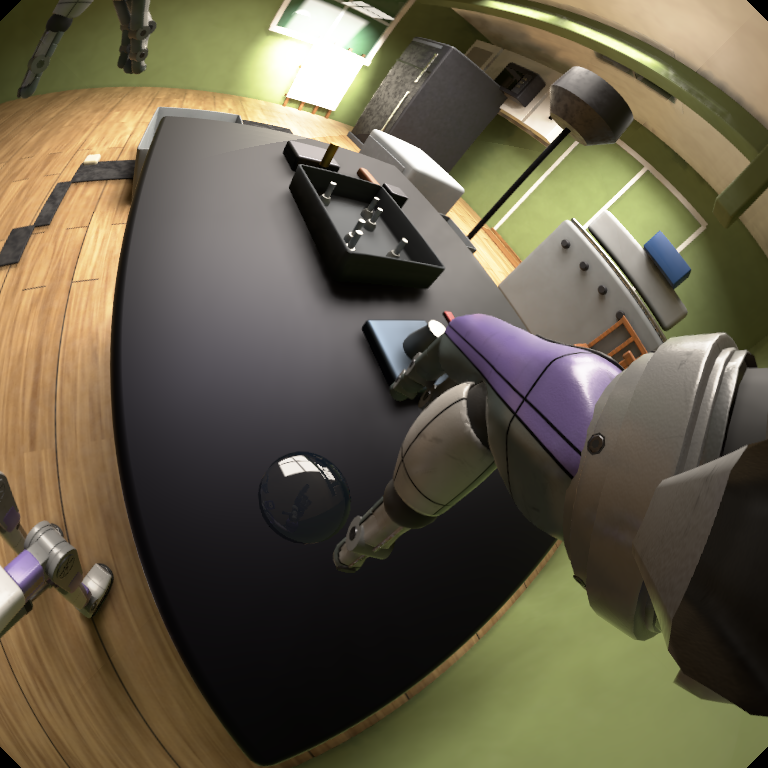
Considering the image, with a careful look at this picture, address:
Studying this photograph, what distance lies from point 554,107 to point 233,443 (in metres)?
2.36

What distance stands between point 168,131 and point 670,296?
127.27 inches

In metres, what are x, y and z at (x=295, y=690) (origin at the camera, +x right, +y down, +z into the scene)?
(-0.074, 0.257, 0.171)

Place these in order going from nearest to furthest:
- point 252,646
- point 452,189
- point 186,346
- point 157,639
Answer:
point 252,646, point 186,346, point 157,639, point 452,189

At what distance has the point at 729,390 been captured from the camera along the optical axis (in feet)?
0.09

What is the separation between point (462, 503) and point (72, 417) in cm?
118.3

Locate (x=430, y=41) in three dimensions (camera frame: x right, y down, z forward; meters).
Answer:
(0.594, -4.374, 2.326)

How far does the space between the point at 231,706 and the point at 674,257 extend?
3.14 m

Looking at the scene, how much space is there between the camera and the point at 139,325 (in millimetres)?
266

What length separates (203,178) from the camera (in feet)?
1.44

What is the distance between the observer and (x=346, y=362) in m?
0.39

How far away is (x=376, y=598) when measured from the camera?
0.841ft

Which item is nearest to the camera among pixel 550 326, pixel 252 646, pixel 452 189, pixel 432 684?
pixel 252 646

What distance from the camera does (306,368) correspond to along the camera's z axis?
35.6 cm

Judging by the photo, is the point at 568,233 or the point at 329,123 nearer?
the point at 568,233

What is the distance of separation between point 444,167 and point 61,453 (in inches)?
208.24

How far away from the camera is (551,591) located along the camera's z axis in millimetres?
1118

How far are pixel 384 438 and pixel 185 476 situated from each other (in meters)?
0.22

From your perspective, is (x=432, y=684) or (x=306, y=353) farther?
(x=432, y=684)

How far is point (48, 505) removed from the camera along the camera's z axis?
524mm

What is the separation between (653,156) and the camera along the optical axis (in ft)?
7.48

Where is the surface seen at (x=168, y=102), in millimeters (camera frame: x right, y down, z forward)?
(-2559, -3343, 2070)

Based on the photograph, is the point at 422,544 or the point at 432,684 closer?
the point at 422,544
